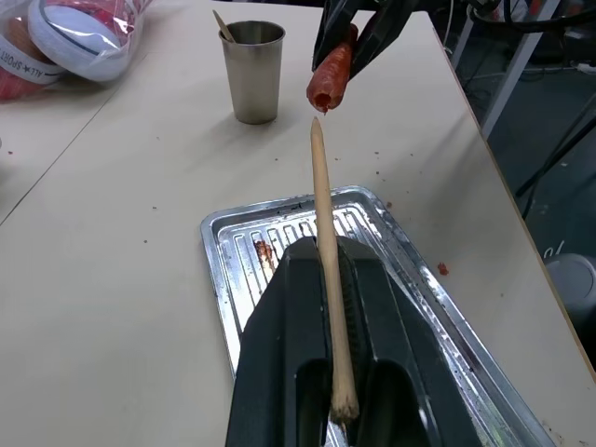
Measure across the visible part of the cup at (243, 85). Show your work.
True size ≈ 9.7 cm
Edges: (240, 121), (250, 20)
Size in pixels = √((250 − 240)² + (121 − 20)²) = 101 px
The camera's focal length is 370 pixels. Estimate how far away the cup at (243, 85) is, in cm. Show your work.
Depth = focal length × true size ÷ size in pixels = 370 × 9.7 ÷ 101 = 35.5 cm
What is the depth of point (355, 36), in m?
0.185
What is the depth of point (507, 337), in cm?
22.3
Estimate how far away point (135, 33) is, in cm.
42.1
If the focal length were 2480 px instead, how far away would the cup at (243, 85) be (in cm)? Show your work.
Depth = focal length × true size ÷ size in pixels = 2480 × 9.7 ÷ 101 = 238.2 cm
